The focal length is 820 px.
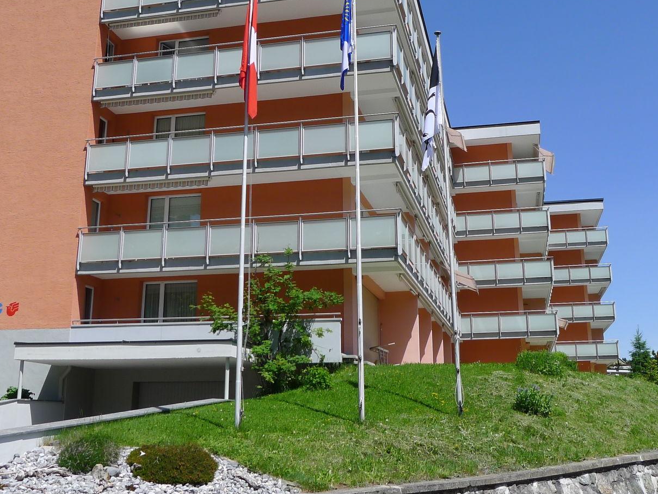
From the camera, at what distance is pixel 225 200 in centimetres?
2914

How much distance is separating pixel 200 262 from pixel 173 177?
340cm

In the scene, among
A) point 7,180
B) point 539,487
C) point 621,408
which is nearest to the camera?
point 539,487

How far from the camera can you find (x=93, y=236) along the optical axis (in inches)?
1100

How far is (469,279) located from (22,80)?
20.2 m

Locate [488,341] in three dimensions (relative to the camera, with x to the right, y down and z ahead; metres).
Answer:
(8.67, 5.08, 45.07)

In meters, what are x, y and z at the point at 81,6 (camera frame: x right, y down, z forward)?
(-9.27, -8.98, 30.10)

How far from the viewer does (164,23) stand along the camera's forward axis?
30020mm

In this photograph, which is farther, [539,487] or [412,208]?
[412,208]

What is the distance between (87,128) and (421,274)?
43.5 ft

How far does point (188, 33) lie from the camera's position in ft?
102

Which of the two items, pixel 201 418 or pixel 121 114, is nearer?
pixel 201 418

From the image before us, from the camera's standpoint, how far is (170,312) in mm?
28981

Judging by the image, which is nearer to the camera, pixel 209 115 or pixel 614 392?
pixel 614 392

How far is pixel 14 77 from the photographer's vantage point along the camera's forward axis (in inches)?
1183

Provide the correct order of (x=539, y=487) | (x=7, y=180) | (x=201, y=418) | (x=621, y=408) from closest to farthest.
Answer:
(x=539, y=487) → (x=201, y=418) → (x=621, y=408) → (x=7, y=180)

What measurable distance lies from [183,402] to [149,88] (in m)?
10.9

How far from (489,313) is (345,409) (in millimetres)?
23591

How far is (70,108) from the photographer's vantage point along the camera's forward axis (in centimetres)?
2938

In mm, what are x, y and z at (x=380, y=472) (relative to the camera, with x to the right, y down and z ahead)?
(946, 4103, 15371)

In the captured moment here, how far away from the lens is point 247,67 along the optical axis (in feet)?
65.2

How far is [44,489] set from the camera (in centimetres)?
1461

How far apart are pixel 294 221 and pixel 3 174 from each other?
11068 millimetres
